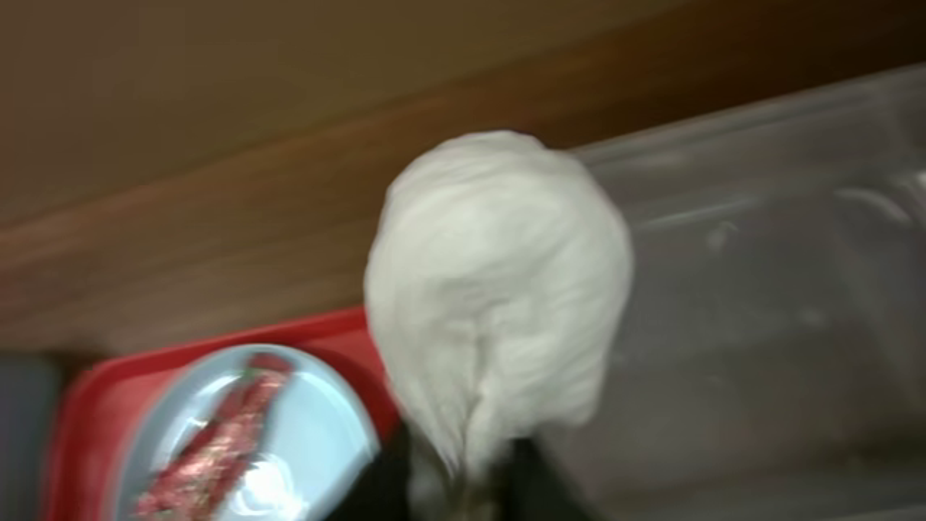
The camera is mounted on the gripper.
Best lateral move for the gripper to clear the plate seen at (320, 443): right.
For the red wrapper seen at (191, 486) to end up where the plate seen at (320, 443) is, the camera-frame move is 8.4 centimeters right, 2.9 centimeters up and 0.2 centimeters back.
